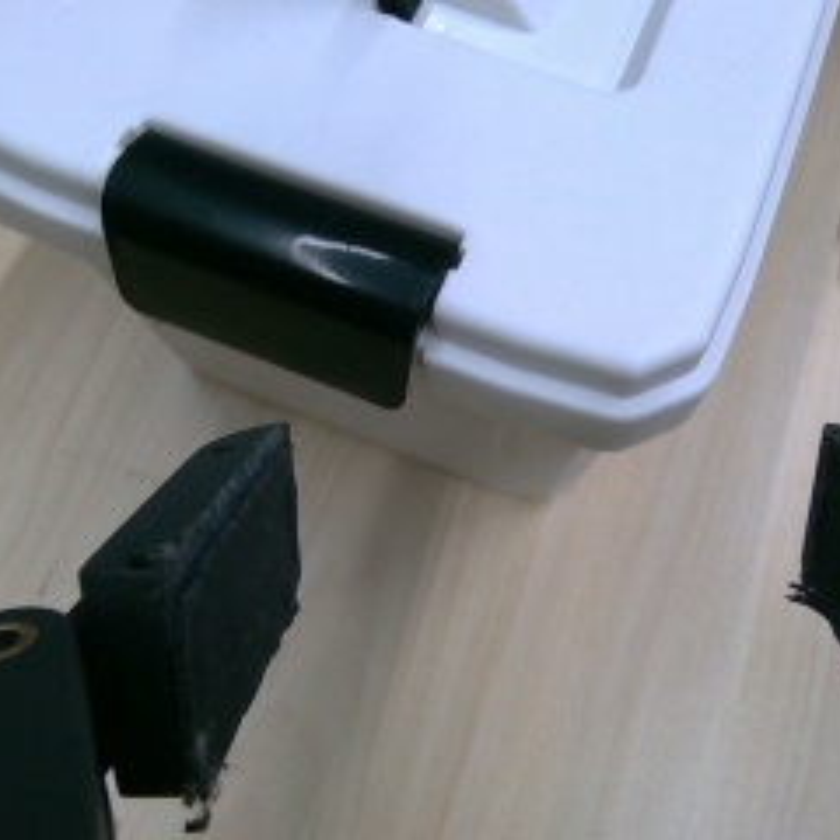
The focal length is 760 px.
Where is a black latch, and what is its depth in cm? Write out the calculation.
Position in the image: (260, 264)
Edges: (102, 204), (423, 324)
Span in the image = √((423 − 102)² + (324 − 204)²) = 343 px
True span ≈ 6.4 cm
Distance from the camera = focal length × true span / span in the image = 760 × 6.4 / 343 = 14.2 cm
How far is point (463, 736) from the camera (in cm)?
25.1
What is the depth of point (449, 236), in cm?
14.3
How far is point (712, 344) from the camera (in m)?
0.15
